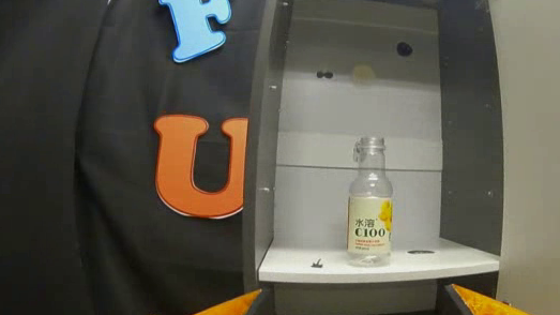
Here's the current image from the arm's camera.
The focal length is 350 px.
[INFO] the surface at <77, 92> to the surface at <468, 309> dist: 985mm
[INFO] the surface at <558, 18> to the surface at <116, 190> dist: 998mm
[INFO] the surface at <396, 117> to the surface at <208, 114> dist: 480mm
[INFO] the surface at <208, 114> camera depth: 873mm
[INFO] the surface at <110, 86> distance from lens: 873mm
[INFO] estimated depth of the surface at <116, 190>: 859mm
